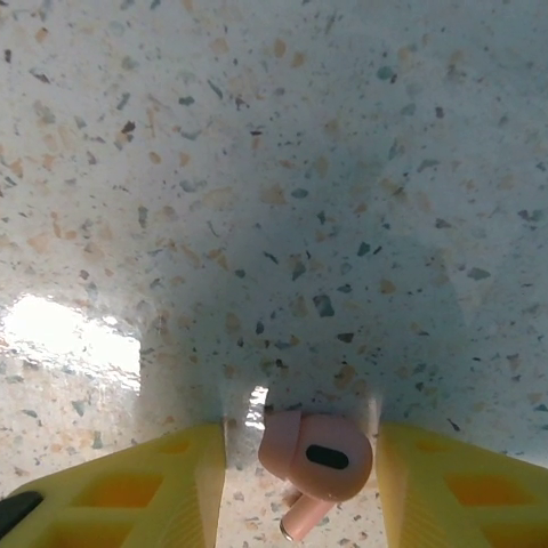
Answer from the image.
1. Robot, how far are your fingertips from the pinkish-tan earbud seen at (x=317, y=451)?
12 mm.
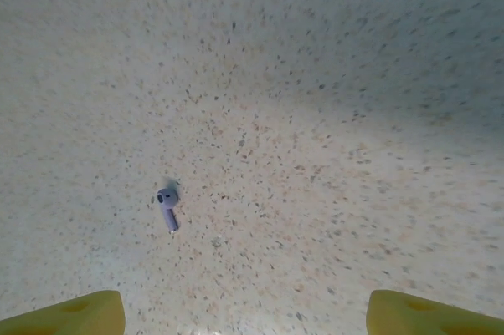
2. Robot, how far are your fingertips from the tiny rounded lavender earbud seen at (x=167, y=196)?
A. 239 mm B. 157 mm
B
